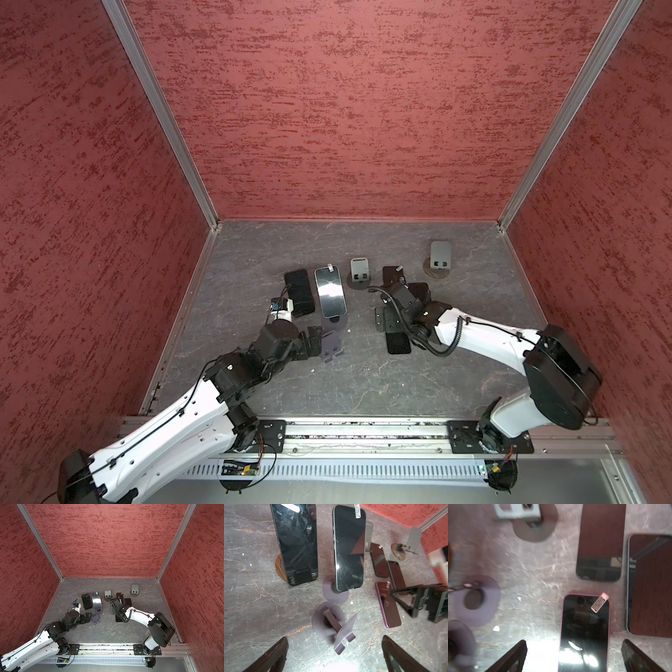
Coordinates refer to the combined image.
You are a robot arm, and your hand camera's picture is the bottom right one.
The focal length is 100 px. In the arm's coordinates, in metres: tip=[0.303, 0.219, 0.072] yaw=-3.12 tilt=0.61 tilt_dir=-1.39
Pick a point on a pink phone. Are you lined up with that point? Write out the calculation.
Pink phone: pixel (584, 636)
Going straight down, the gripper lands at: (575, 631)
Gap right in the image ≈ 0.013 m
Gap up in the image ≈ -0.007 m
Image right, in the arm's axes = (cos(yaw), sin(yaw)) = (cos(-3.12), sin(-3.12)) = (-1.000, -0.022)
Image up, in the arm's axes = (-sin(yaw), cos(yaw)) = (0.022, -1.000)
Move = gap right × image right + gap up × image up = 0.013 × (-1.000, -0.022) + (-0.007) × (0.022, -1.000) = (-0.013, 0.007) m
Target = tip + move = (0.303, 0.219) + (-0.013, 0.007) = (0.290, 0.226) m
Length of the move = √((-0.013)² + 0.007²) = 0.015 m
Lined up (within 0.02 m)? 0.015 < 0.02, so yes
